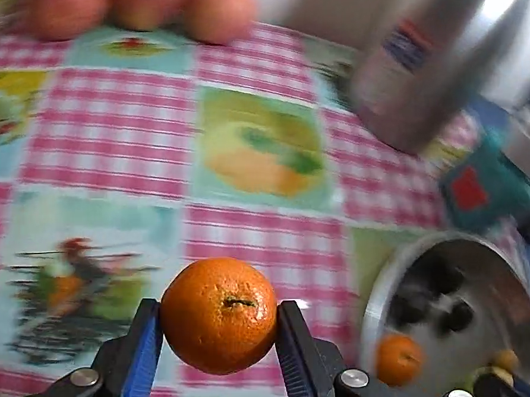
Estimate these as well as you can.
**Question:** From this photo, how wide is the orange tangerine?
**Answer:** About 1.5 in

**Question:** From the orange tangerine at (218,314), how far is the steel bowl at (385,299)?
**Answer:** About 6.2 in

